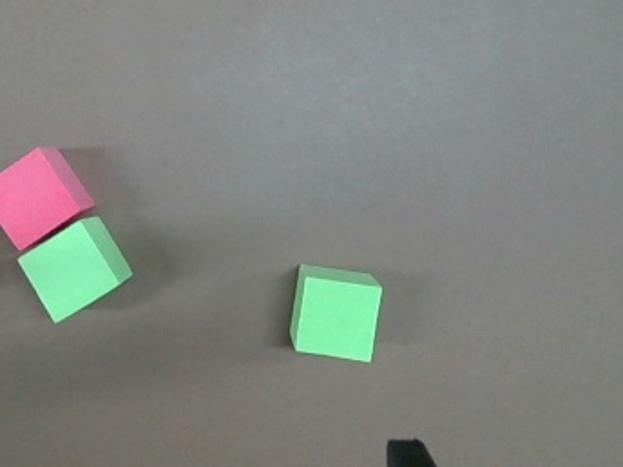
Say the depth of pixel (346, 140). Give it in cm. It's about 59.3cm away.
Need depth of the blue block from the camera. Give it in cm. This photo doesn't show any blue block.
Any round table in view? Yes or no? no
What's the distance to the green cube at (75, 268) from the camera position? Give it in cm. The depth is 52.3cm.
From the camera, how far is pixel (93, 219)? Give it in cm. The camera is 55.2cm from pixel (93, 219).
